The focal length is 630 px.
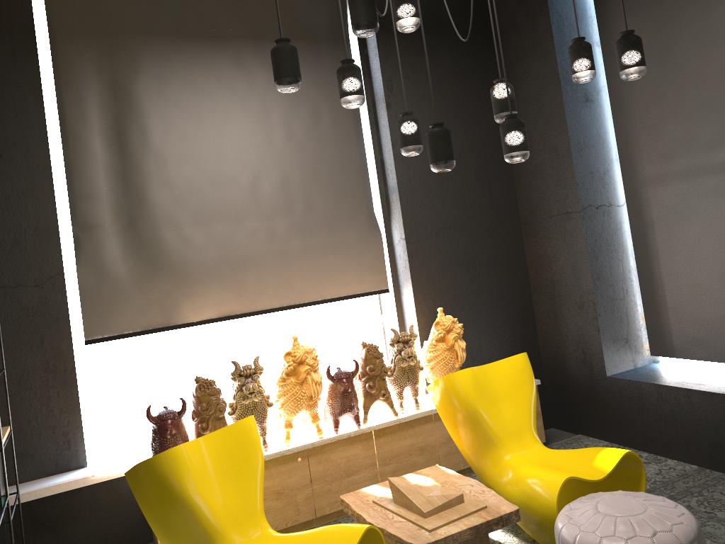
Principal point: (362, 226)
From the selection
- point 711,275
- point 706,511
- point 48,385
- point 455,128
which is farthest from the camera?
point 455,128

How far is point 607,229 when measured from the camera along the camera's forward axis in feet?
15.4

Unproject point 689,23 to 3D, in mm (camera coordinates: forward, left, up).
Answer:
(4124, -2152, 1336)

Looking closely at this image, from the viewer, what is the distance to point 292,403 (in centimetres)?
378

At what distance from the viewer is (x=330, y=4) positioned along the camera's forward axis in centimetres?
491

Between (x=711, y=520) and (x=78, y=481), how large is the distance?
11.5 ft

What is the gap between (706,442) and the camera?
3.86 m

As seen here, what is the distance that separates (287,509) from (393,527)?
3.27 ft

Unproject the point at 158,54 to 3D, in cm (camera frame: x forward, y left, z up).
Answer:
(429, 139, 118)

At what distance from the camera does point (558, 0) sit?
15.4ft

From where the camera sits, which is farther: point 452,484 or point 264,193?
point 264,193

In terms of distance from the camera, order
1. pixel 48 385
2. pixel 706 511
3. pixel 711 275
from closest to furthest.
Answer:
pixel 706 511 < pixel 48 385 < pixel 711 275

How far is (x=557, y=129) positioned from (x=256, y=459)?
3.18 m

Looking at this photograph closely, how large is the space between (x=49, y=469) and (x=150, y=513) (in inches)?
54.4

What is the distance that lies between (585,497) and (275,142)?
3.04 m

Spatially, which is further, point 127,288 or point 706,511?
point 127,288

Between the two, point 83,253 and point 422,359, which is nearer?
point 83,253

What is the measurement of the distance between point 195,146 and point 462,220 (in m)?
2.11

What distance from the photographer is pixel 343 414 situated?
3919 millimetres

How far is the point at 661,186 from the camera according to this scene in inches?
175

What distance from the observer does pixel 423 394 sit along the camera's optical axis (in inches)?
185

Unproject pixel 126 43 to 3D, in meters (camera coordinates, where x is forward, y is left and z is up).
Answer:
(4.20, 1.58, 1.23)

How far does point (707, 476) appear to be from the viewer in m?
3.77
